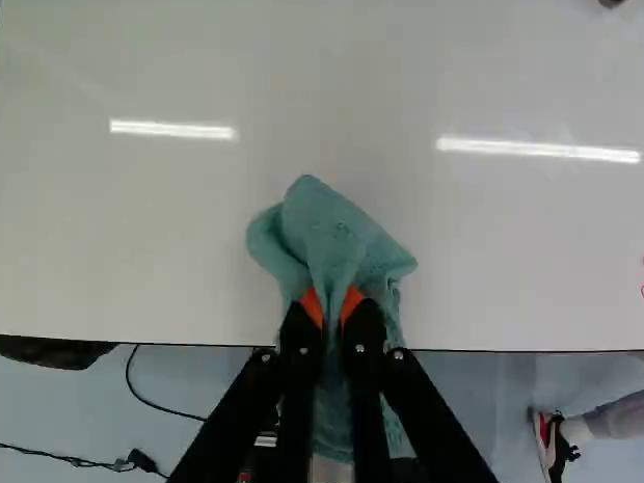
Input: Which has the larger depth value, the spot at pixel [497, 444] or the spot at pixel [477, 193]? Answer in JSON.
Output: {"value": "spot at pixel [497, 444]"}
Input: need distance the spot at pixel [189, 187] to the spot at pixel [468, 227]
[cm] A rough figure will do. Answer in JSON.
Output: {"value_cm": 31}
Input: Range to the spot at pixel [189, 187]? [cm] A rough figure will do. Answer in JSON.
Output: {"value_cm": 28}
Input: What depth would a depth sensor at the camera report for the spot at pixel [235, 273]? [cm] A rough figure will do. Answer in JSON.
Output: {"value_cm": 27}
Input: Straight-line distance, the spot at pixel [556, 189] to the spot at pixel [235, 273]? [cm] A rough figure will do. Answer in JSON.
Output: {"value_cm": 37}
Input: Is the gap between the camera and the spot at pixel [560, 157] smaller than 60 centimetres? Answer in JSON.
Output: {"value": true}
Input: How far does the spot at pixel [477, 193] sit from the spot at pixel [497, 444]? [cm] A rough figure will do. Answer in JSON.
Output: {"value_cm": 130}
